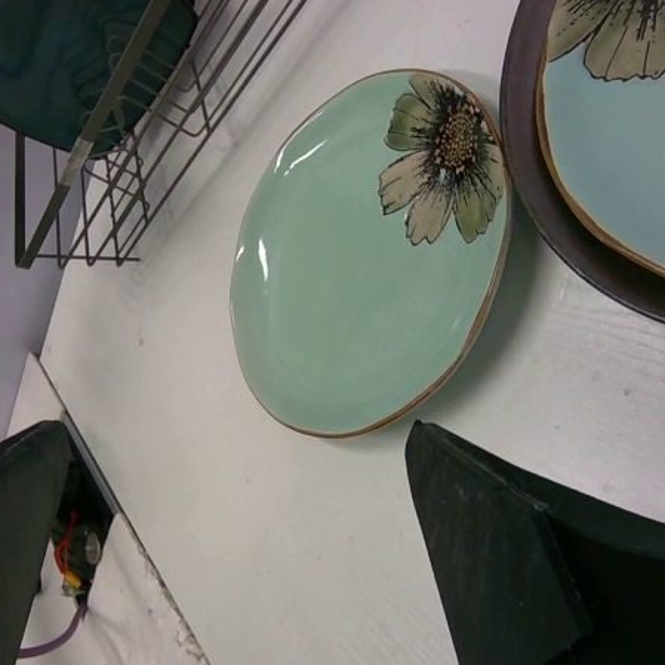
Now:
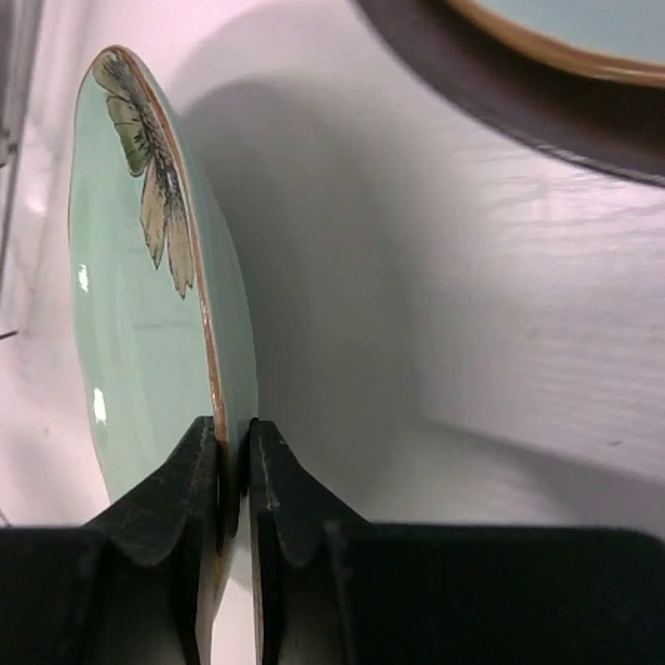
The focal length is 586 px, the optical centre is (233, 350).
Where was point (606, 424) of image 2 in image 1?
[560, 423]
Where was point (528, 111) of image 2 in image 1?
[575, 250]
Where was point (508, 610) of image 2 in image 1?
on the gripper
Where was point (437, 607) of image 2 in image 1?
on the gripper
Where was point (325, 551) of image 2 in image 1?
on the gripper
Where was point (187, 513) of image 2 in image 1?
on the gripper
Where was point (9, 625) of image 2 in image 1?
on the gripper
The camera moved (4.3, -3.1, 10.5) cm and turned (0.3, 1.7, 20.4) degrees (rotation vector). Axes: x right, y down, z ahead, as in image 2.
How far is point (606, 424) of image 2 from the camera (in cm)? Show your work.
Match in image 1: (560, 423)
Lens distortion: small
Without the rotation = (560, 423) rotated by (-0.3, -1.7, -20.4) degrees = (543, 311)
Disparity in y = 311 - 424 = -113 px
Pixels from centre = 311 - 350 = -39 px
Depth = (focal length · move down - pixels from centre · move ahead) / disparity = (586 · (-3.1) - (-39) · 10.5) / (-113) = (-1816.6 - (-409.5)) / (-113) = -1407.1 / (-113) = 12.5 cm
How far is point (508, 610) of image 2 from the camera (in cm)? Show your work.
Match in image 1: it moves with the camera, so can't triangulate
Estimated depth ≈ 3.1 cm
